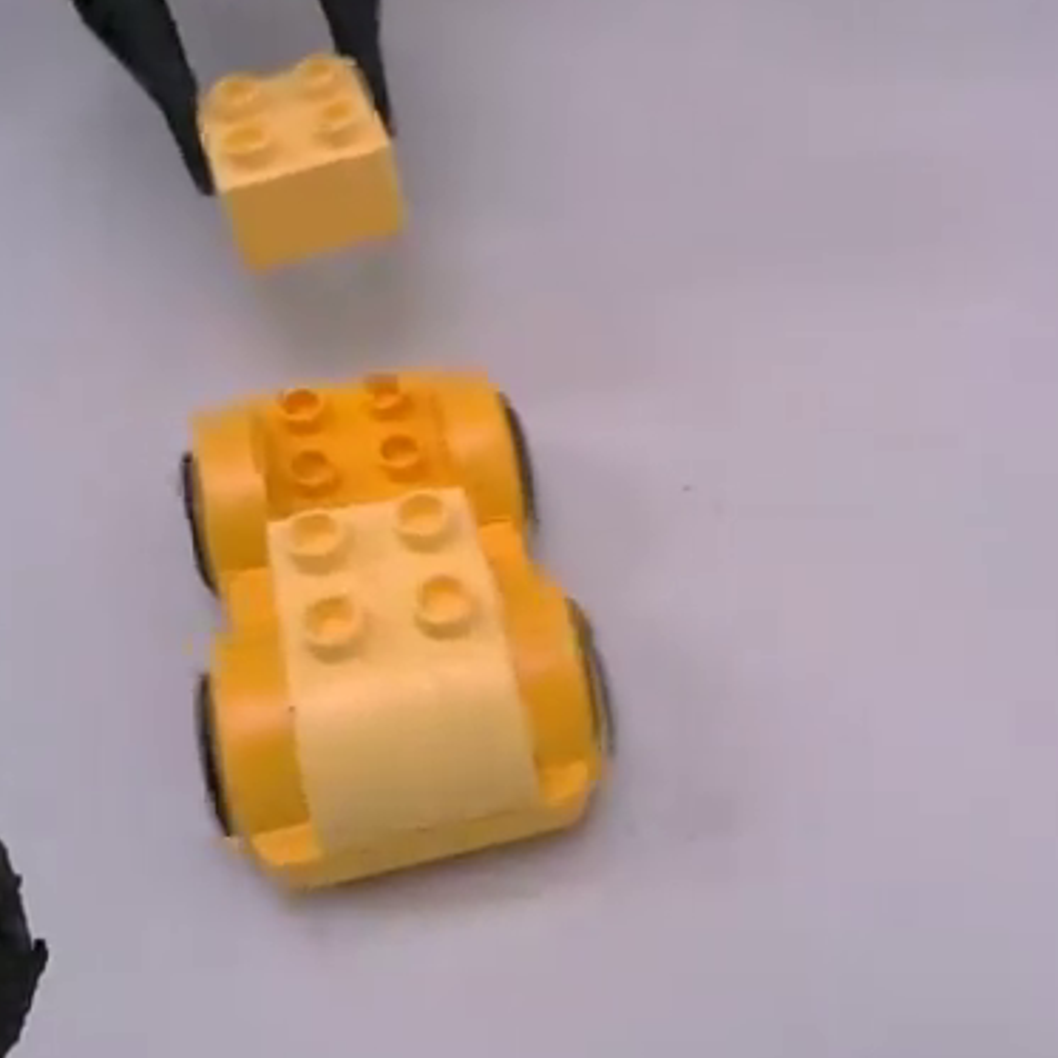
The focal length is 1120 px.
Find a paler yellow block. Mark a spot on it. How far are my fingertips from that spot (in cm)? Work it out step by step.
Where the fingertips would meet: pixel (567, 894), depth ~ 9.5 cm
Paler yellow block: pixel (293, 140), depth ~ 20.2 cm
Forward = object depth - fingertip depth = 20.2 - 9.5 = 10.7 cm
Right of the fingertips ~ -4.9 cm
Down from the fingertips ~ -9.8 cm
Distance = sqrt(forward**2 + right**2 + down**2) = sqrt(10.7**2 + (-4.9)**2 + (-9.8)**2) = 15.3 cm
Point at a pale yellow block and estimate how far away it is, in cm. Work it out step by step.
Pixel: (407, 707)
Edge pixels: (365, 506), (429, 826)
Size in pixels = sqrt((429 - 365)**2 + (826 - 506)**2) = 326 px
Real size ~ 4.9 cm
Distance from the camera = focal length * real size / size in pixels = 1120 * 4.9 / 326 = 16.8 cm
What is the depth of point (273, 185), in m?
0.197
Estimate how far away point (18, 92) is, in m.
0.324
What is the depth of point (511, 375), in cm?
25.1
